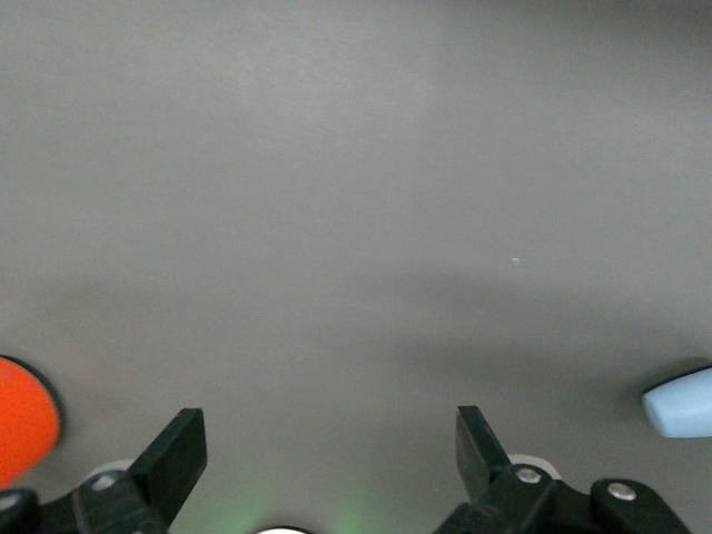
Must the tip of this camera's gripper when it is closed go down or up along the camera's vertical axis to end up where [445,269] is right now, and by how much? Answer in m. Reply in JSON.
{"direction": "up", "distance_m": 0.065}

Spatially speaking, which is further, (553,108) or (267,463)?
(267,463)

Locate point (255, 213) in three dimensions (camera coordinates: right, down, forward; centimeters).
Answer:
(-12.9, -7.3, 53.5)

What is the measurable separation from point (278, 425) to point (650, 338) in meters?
0.504

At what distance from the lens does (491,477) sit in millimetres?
115

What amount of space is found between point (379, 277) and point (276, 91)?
25.2cm

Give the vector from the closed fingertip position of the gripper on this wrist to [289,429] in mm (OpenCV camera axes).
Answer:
(-88, 162, 444)

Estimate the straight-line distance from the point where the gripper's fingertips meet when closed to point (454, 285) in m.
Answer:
0.398

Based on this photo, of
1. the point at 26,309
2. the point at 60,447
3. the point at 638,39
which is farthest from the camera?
the point at 60,447

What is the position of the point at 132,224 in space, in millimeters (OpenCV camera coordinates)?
(-291, -61, 551)

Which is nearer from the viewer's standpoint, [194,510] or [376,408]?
[376,408]

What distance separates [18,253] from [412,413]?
0.573 m

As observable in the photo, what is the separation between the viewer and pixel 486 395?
1.876 ft

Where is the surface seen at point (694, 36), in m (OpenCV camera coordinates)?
(0.353, -0.248, 0.453)

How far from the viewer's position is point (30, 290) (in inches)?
23.05

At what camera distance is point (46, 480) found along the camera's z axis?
66.6cm

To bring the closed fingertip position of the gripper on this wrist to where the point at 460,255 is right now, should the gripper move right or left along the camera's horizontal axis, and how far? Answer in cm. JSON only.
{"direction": "right", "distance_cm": 13.3}

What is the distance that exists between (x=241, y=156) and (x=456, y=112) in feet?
0.844

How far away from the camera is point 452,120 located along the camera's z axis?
49.1 centimetres

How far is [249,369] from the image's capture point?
1.935ft

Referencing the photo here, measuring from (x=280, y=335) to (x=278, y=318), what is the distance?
0.024 meters

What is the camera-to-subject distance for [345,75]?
48.7 centimetres

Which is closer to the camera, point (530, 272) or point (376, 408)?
point (530, 272)

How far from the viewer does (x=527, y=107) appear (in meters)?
0.482

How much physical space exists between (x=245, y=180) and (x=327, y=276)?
0.508 feet

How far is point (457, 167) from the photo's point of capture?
1.650 ft

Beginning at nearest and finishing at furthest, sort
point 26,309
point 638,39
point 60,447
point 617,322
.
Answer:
1. point 638,39
2. point 617,322
3. point 26,309
4. point 60,447
